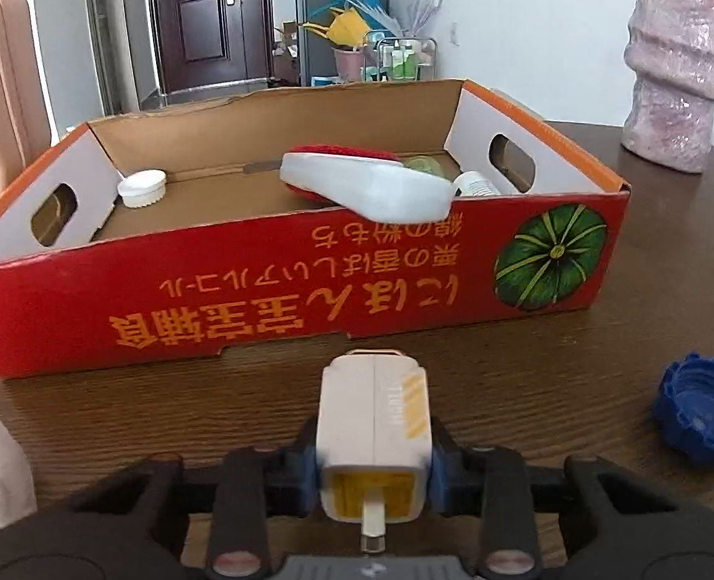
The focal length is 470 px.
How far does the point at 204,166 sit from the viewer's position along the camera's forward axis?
1.232ft

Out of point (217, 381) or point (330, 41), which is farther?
point (330, 41)

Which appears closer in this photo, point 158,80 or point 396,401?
point 396,401

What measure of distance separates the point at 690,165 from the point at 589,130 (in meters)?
0.138

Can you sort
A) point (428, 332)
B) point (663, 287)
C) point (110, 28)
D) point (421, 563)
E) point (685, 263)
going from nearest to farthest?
1. point (421, 563)
2. point (428, 332)
3. point (663, 287)
4. point (685, 263)
5. point (110, 28)

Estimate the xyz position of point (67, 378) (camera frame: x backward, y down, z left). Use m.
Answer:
(-0.199, 0.042, 0.145)

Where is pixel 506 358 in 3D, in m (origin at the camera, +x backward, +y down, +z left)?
(-0.205, 0.031, -0.068)

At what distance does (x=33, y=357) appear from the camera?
0.188 m

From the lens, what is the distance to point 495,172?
1.039 ft

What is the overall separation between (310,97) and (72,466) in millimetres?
313

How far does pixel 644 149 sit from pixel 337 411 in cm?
47.6

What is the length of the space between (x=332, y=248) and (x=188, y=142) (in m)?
0.249

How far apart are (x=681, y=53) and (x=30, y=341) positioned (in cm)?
56.5

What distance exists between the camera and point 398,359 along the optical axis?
14.7cm

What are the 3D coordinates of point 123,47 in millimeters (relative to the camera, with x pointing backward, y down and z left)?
(-3114, -2002, 1923)

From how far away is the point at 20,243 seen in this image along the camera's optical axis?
0.218 meters

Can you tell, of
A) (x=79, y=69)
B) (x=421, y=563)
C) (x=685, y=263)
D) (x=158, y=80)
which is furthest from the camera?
(x=158, y=80)

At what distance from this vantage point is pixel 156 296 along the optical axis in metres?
0.179

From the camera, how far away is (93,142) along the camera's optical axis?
0.332 meters

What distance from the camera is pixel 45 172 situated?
0.260 metres

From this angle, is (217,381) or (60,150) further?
(60,150)

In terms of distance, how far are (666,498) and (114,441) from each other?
194mm

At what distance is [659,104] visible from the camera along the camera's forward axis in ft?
1.291
